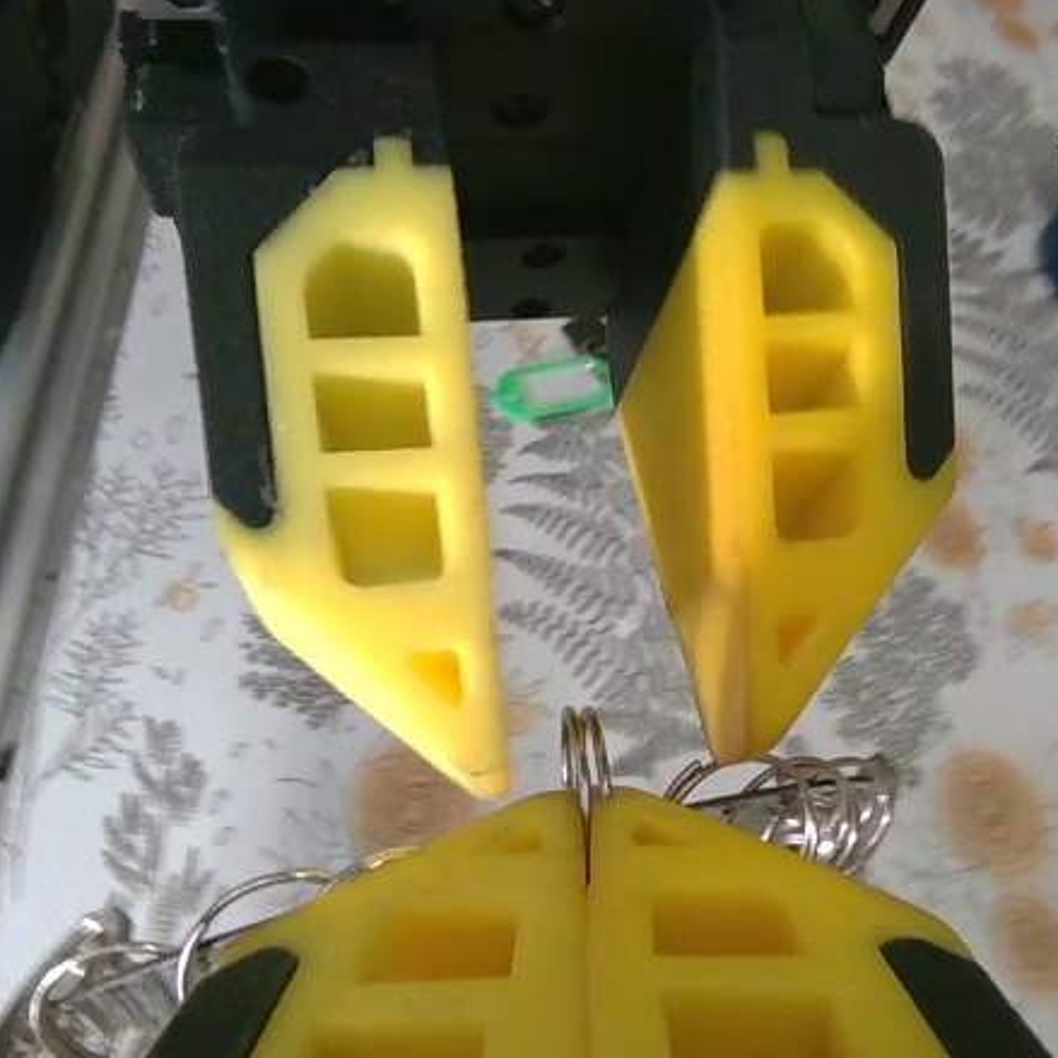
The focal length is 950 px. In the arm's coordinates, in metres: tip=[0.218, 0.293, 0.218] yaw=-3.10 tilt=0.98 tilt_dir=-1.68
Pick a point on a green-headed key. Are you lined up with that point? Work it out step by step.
Green-headed key: pixel (550, 389)
Spot straight below the gripper: (423, 961)
Gap right in the image: about 0.035 m
Gap up in the image: about 0.198 m
Image right, in the arm's axes = (cos(yaw), sin(yaw)) = (cos(-3.10), sin(-3.10)) = (-0.999, -0.042)
Image up, in the arm's axes = (-sin(yaw), cos(yaw)) = (0.042, -0.999)
Move = gap right * image right + gap up * image up = 0.035 * (-0.999, -0.042) + 0.198 * (0.042, -0.999) = (-0.027, -0.199) m
New position = tip + move = (0.218, 0.293) + (-0.027, -0.199) = (0.191, 0.094) m
Length of the move = sqrt((-0.027)^2 + (-0.199)^2) = 0.201 m
Lined up (within 0.02 m)? 0.201 >= 0.02, so no
